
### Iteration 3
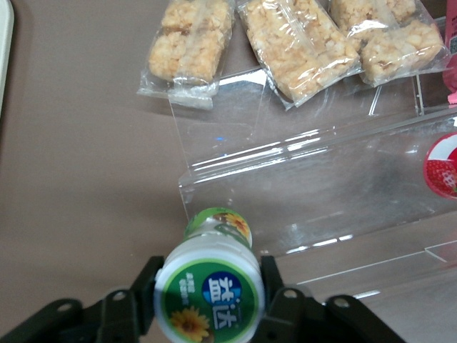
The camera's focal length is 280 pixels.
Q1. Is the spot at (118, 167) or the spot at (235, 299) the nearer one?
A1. spot at (235, 299)

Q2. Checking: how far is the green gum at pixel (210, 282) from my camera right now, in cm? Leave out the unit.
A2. 12.5

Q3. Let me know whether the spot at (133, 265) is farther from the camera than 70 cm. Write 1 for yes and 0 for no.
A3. 0


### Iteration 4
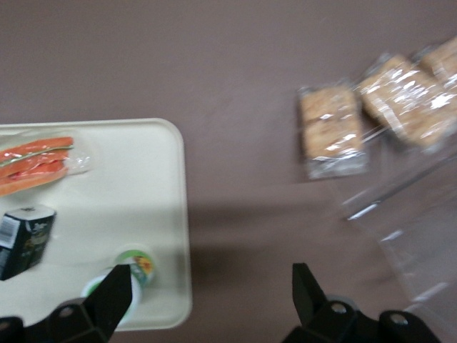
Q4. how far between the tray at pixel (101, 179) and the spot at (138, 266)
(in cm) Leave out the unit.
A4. 11.9

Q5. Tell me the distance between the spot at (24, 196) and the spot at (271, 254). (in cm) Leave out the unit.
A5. 32.5

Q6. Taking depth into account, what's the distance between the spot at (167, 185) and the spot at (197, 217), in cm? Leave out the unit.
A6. 5.6

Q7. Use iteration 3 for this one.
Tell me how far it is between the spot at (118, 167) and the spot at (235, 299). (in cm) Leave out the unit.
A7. 21.8

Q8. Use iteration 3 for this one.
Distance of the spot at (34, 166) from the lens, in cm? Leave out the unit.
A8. 29.2

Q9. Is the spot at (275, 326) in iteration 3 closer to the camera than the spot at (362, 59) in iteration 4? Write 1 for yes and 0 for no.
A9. 1

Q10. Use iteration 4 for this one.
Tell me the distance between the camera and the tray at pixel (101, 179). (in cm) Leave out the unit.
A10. 34.9

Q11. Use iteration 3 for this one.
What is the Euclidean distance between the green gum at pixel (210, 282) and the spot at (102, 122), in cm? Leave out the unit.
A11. 23.1

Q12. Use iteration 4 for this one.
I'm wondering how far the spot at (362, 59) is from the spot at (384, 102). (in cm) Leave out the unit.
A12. 6.9

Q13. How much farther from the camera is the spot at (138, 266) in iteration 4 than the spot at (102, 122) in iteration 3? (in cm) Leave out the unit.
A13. 4.6

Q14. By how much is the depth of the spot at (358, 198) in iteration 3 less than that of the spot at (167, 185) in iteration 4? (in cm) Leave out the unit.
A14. 5.4

